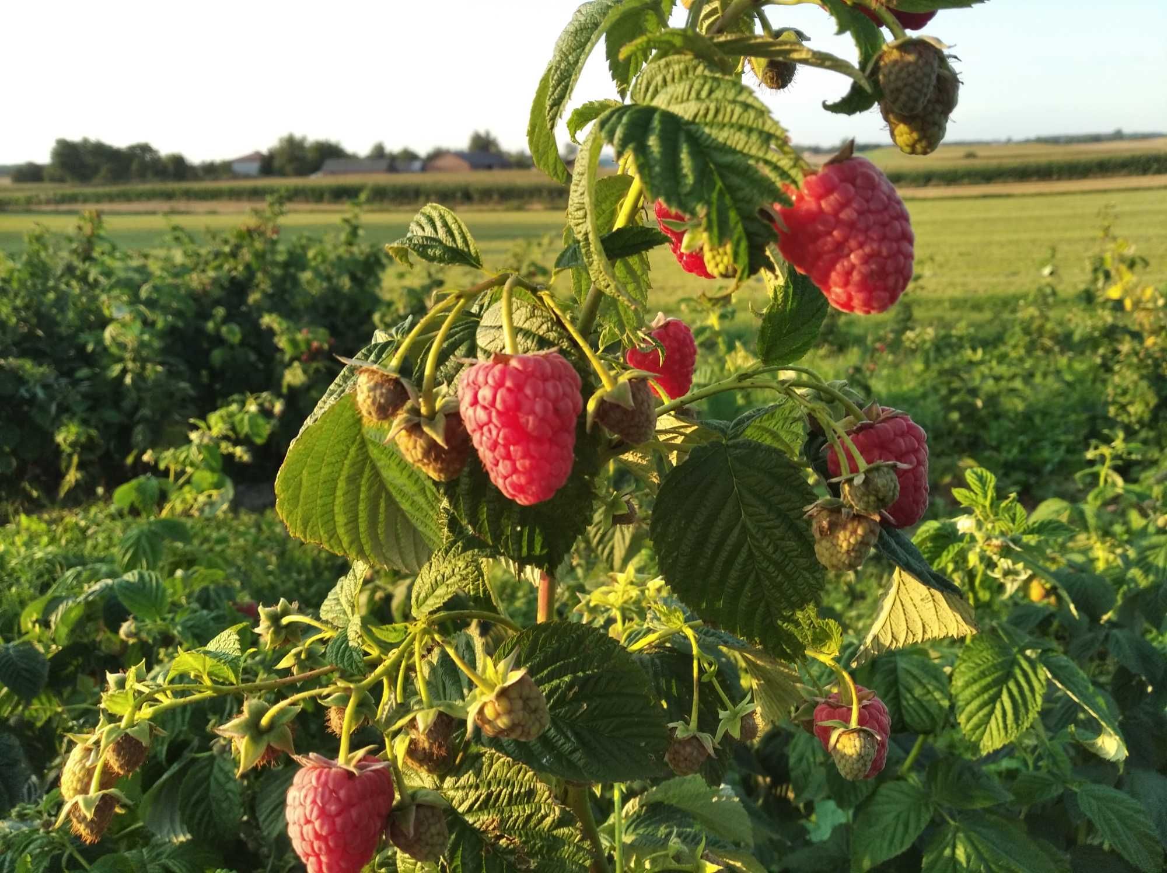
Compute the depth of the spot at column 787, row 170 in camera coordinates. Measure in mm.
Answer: 217 mm
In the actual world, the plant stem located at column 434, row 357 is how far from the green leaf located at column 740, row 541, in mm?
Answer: 72 mm
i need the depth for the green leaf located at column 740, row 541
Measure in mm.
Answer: 266 mm
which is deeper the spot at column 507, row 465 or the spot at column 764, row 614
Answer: the spot at column 764, row 614
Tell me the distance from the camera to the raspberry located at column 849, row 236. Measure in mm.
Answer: 224 mm
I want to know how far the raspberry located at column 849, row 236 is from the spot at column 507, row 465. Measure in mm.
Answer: 67 mm
